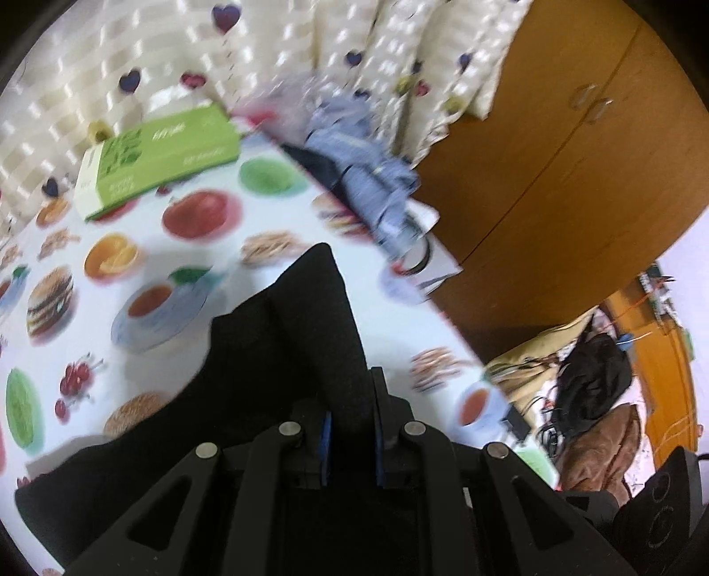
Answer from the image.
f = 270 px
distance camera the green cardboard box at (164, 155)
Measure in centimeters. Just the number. 23.8
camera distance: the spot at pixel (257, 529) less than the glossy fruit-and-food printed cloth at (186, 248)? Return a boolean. True
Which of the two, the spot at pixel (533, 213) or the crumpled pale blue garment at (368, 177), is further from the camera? spot at pixel (533, 213)
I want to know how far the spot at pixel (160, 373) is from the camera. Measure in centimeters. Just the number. 18.2
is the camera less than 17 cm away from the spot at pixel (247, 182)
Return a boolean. False
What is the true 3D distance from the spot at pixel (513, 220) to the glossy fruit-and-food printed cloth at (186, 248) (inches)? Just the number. 31.6
